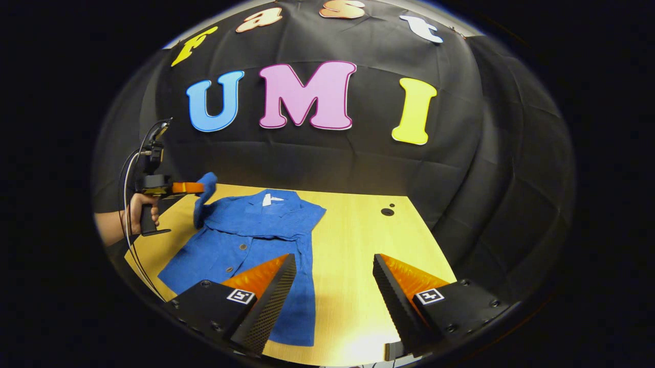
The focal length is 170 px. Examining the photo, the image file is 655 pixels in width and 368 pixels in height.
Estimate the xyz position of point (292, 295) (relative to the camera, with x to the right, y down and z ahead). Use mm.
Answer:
(-77, 256, 266)

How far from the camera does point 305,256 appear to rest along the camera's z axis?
0.381 m

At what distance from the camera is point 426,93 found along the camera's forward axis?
0.434m

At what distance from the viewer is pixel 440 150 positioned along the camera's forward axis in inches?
22.41

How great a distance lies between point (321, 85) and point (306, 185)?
487 mm

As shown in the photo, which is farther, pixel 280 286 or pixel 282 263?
pixel 282 263

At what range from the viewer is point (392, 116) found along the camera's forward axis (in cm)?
51.4

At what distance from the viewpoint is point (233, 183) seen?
747 mm

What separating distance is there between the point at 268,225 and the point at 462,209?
884mm

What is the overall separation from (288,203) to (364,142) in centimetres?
39.4

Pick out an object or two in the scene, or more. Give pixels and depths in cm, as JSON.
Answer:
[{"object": "yellow wooden table", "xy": [353, 240], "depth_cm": 45.8}, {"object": "black cloth wall", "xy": [327, 158], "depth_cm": 64.5}, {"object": "blue buttoned shirt", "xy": [245, 240], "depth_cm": 39.9}]

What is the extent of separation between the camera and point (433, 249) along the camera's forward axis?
1.337ft

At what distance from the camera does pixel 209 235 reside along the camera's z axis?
392 mm

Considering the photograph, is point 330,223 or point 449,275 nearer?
point 449,275

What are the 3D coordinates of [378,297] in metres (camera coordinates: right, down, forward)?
(0.111, 0.276, 0.272)

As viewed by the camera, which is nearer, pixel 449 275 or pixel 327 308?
pixel 327 308

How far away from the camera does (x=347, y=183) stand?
717 millimetres

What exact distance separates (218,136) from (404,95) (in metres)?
0.792
